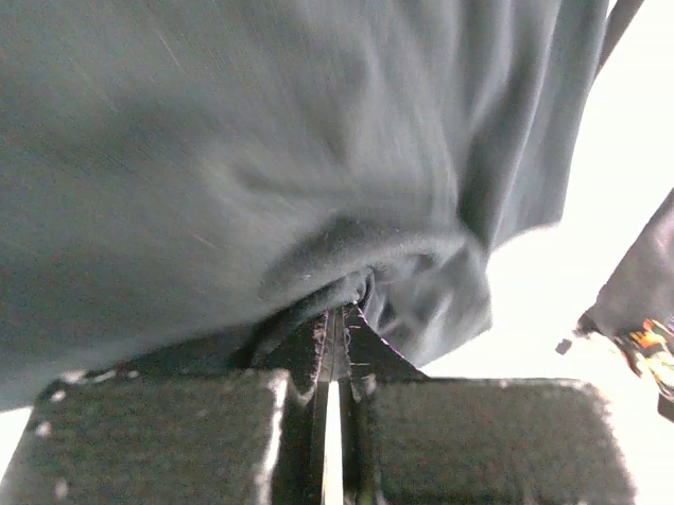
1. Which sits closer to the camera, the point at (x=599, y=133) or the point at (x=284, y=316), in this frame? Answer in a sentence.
The closer one is the point at (x=284, y=316).
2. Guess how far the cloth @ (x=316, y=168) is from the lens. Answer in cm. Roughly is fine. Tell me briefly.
Around 12 centimeters.
